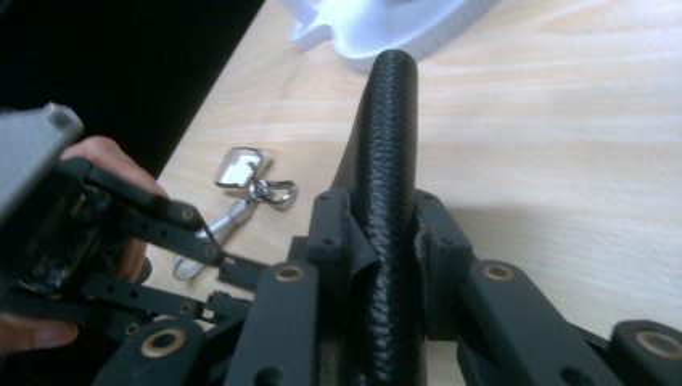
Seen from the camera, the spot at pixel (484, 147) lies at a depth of 6 inches.
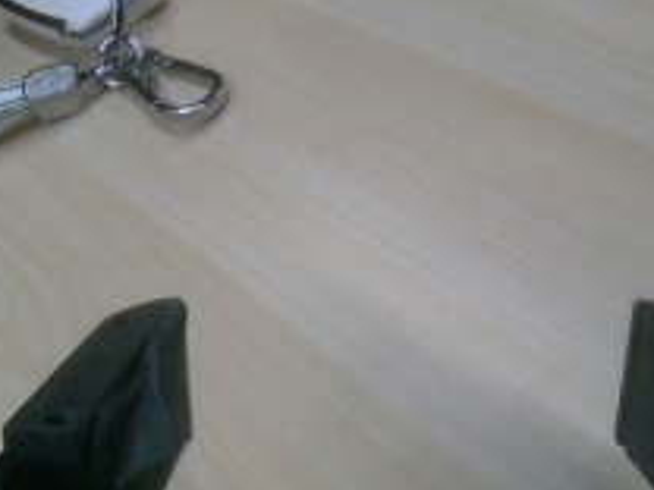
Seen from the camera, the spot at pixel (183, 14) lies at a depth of 9 inches.
